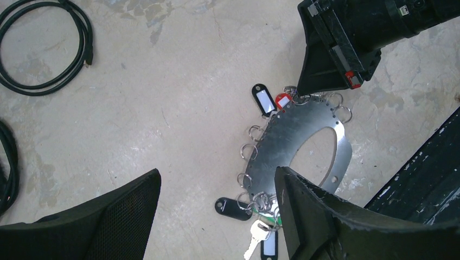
Should a hand pushing the red tag located at (x=283, y=98) toward the gripper rest on its right side, camera's view? -> yes
Which way should the gripper move sideways to back away from the red tag located at (x=283, y=98), right or left, from the camera's view? -> left
